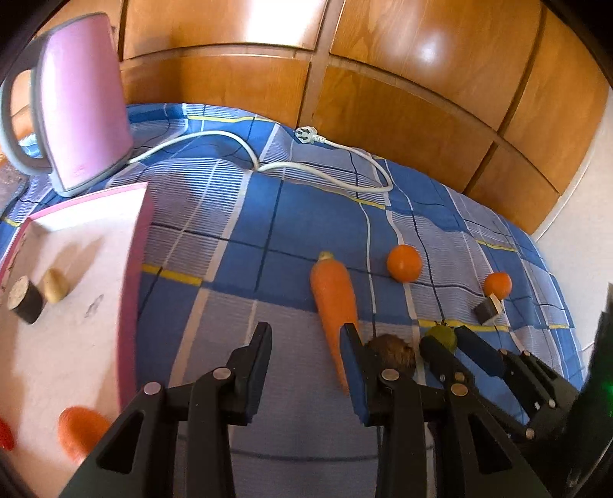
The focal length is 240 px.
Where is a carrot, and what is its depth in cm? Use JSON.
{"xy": [330, 282], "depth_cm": 16.2}
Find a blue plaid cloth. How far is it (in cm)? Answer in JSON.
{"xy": [237, 239], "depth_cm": 19.5}
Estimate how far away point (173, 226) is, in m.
0.19
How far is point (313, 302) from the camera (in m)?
0.17
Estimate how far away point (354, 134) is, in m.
0.36
